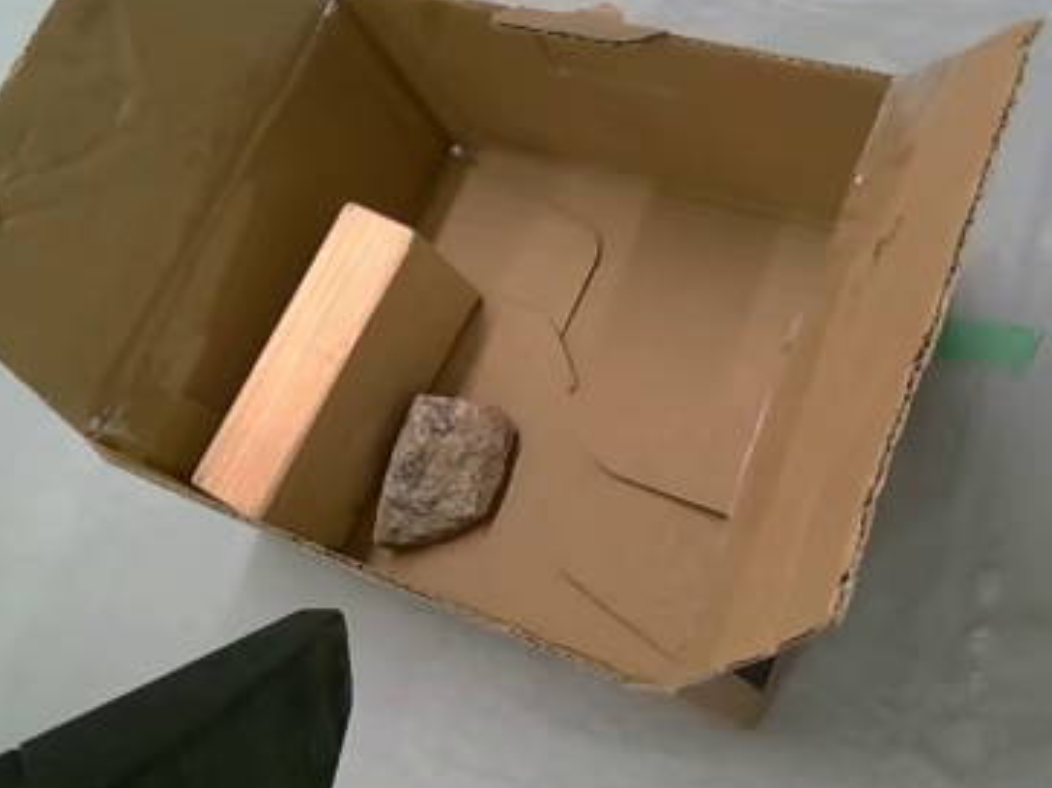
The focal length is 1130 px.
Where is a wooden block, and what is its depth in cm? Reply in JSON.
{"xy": [381, 308], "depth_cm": 42.8}
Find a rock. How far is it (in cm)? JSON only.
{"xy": [456, 444], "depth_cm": 44.1}
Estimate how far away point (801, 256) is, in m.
0.449
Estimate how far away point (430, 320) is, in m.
0.458
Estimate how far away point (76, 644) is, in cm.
49.1
